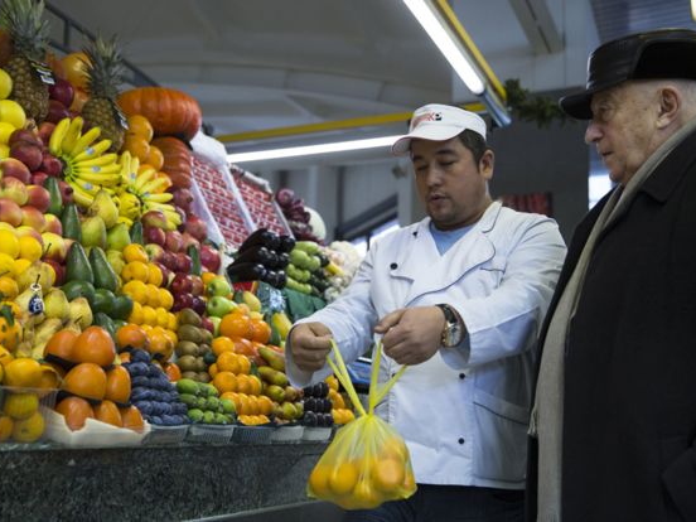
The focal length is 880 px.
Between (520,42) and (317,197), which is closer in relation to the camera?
(520,42)

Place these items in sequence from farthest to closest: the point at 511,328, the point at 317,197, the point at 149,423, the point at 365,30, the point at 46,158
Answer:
the point at 317,197, the point at 365,30, the point at 46,158, the point at 149,423, the point at 511,328

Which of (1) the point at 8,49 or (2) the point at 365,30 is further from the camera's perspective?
(2) the point at 365,30

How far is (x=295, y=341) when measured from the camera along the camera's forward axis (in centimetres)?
235

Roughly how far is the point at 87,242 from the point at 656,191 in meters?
2.31

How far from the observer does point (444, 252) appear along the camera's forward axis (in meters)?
2.53

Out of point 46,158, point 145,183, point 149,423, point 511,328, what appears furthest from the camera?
point 145,183

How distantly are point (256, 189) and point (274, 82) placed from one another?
286 inches

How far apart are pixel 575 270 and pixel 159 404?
4.45 feet

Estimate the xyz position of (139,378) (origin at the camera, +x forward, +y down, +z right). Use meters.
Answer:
(2.71, 0.36, -0.64)

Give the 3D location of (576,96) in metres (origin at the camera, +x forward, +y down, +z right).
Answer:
(2.04, -0.38, 0.53)

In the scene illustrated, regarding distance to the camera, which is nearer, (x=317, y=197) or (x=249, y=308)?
(x=249, y=308)

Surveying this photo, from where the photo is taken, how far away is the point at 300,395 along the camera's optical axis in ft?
12.2

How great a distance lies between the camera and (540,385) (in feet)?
6.18

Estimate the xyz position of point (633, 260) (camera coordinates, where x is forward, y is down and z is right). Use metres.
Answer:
(1.71, 0.00, 0.55)

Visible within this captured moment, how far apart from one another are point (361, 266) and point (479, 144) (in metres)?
0.54

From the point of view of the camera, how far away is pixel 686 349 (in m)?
1.59

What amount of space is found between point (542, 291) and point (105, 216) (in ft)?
6.43

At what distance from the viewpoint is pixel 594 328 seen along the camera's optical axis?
1.73 m

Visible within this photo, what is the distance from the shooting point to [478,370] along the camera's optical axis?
7.45 ft

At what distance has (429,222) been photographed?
8.70 ft

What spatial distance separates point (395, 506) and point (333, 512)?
1.36 m

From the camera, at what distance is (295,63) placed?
1276cm
